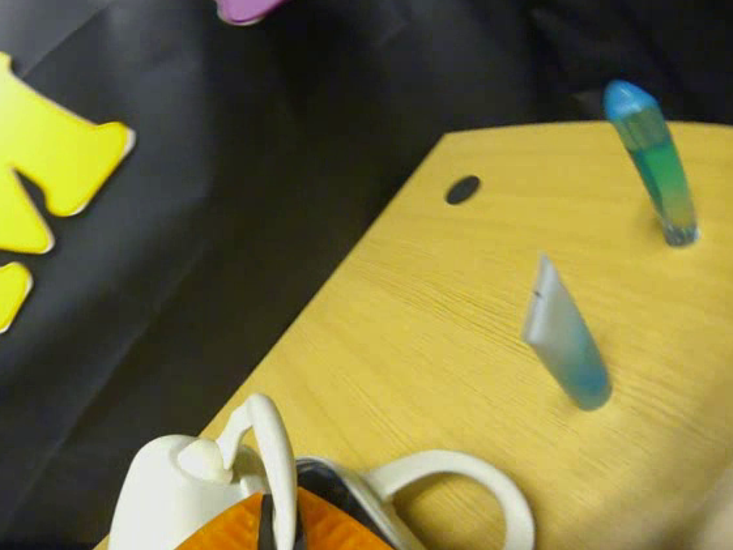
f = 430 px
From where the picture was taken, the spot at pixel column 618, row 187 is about 34 centimeters away.
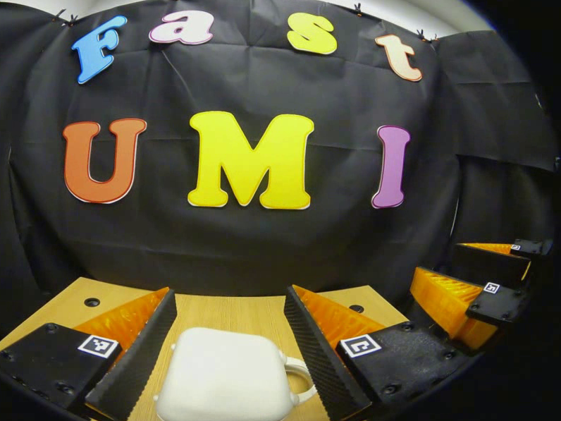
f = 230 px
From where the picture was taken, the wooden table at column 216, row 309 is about 57 centimeters away.
